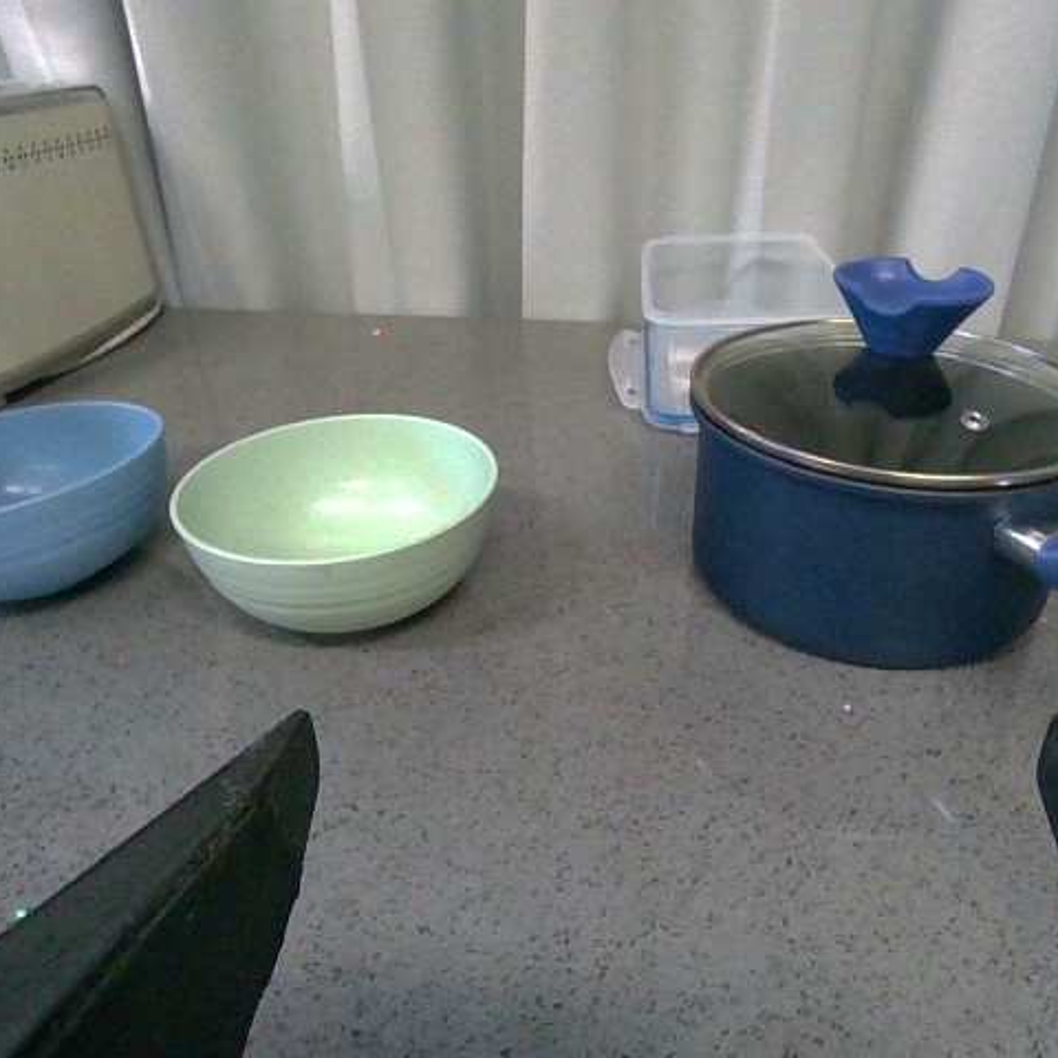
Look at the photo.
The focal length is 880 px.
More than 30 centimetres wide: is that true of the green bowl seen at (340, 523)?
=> No
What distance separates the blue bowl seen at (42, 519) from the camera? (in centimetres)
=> 34.3 centimetres
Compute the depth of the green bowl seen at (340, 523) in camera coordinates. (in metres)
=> 0.425 metres
